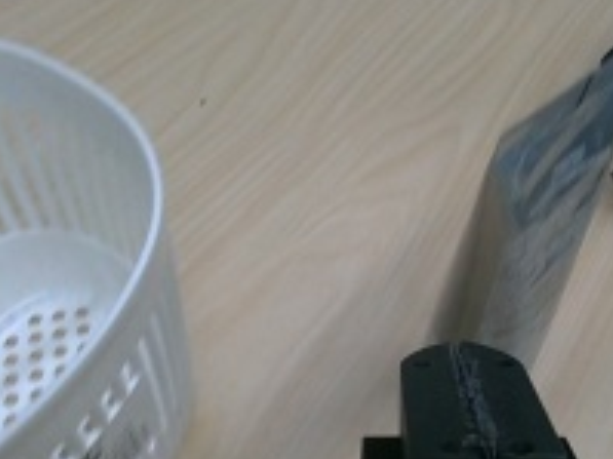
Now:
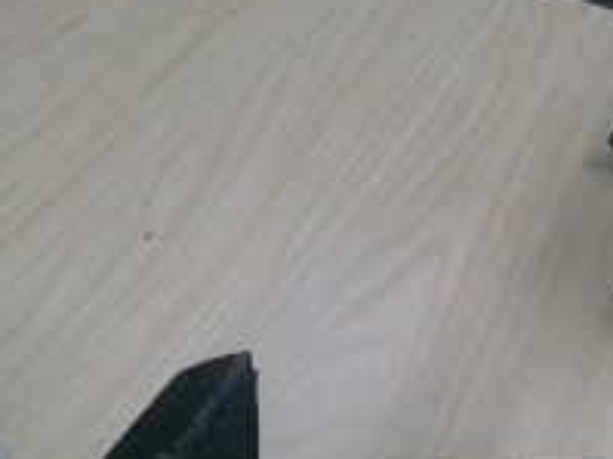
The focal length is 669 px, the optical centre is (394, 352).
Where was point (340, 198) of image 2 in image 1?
[368, 89]
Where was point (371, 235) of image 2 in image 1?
[394, 118]
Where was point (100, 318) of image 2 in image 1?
[160, 158]
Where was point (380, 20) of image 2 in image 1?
out of view
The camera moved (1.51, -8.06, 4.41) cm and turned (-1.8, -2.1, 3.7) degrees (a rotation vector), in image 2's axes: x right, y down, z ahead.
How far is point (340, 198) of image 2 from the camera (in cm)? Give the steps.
Same point in image 1: (368, 89)
Lens distortion: small
Without the rotation = (368, 89) rotated by (1.8, 2.1, -3.7) degrees = (375, 66)
Parallax in y = 66 - 198 = -132 px
Pixels from centre = 66 - 352 = -286 px
Depth = (focal length * move down - pixels from centre * move ahead) / parallax = (669 * (-8.06) - (-286) * 4.41) / (-132) = (-5392.14 - (-1261.26)) / (-132) = -4130.88 / (-132) = 31.3 cm
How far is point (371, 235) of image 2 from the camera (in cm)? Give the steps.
Same point in image 1: (394, 118)
Lens distortion: small
Without the rotation = (394, 118) rotated by (1.8, 2.1, -3.7) degrees = (403, 94)
Parallax in y = 94 - 235 = -141 px
Pixels from centre = 94 - 352 = -258 px
Depth = (focal length * move down - pixels from centre * move ahead) / parallax = (669 * (-8.06) - (-258) * 4.41) / (-141) = (-5392.14 - (-1137.78)) / (-141) = -4254.36 / (-141) = 30.2 cm
